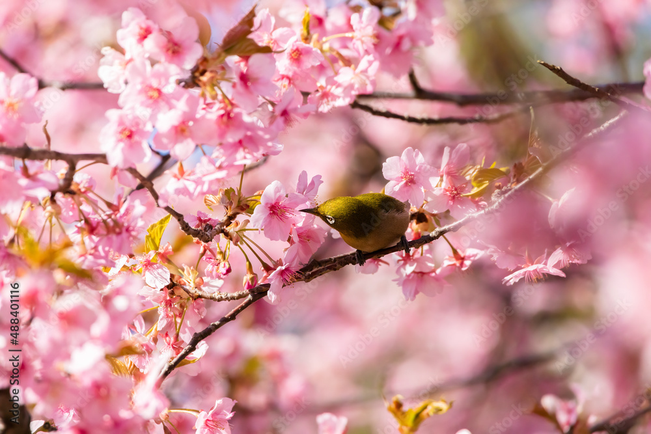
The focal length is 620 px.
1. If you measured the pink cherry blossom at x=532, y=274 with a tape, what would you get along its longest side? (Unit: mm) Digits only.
44
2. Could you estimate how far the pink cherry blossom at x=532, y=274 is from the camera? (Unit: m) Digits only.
0.446
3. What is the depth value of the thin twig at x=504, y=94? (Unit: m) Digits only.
0.664
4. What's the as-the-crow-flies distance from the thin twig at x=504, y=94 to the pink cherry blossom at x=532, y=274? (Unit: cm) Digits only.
28.0
